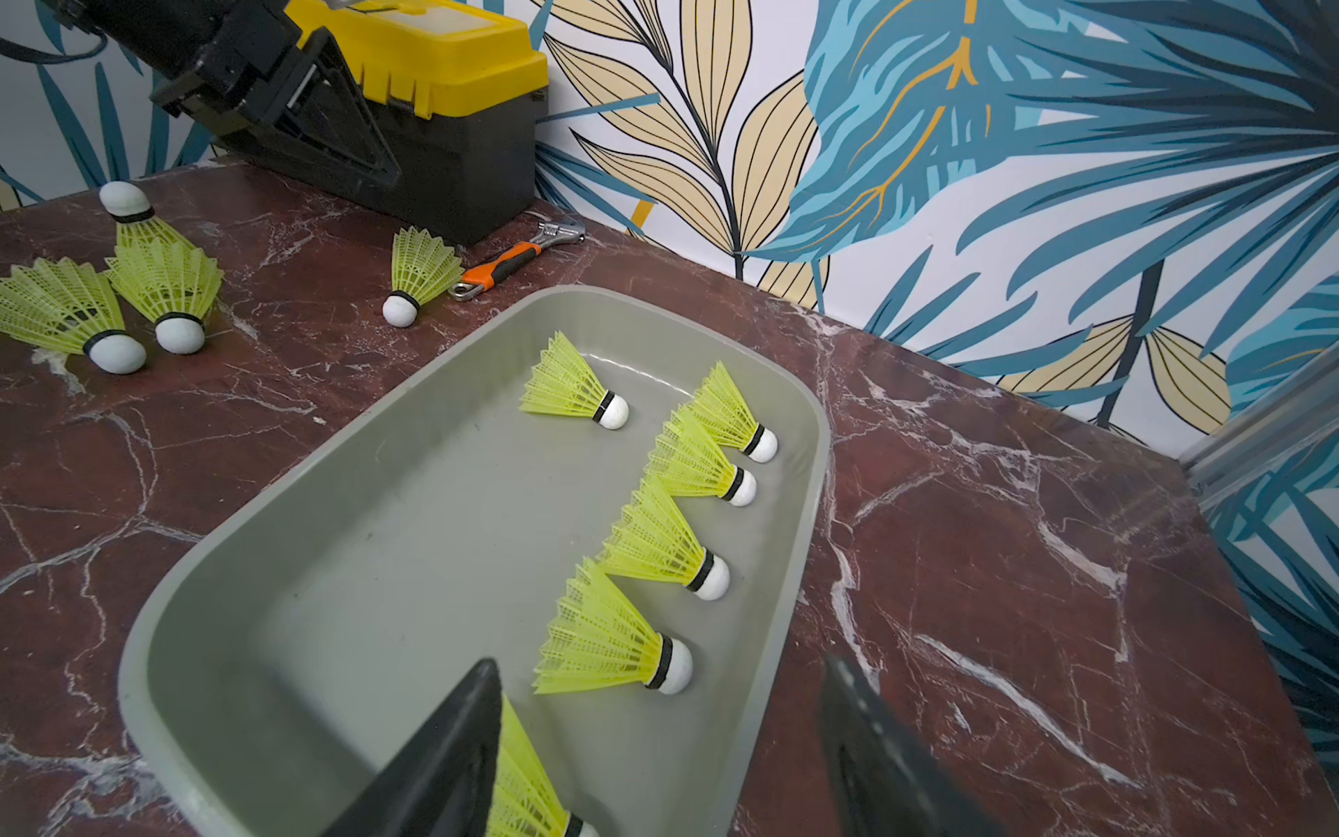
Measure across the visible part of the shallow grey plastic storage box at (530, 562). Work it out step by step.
Physical size ≈ 30.0 cm
Opposite edges: (180, 562), (803, 562)
Size in pixels = 803 - 180 = 623 px
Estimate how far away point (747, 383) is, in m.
0.382
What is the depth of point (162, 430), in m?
0.320
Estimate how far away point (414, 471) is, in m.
0.317
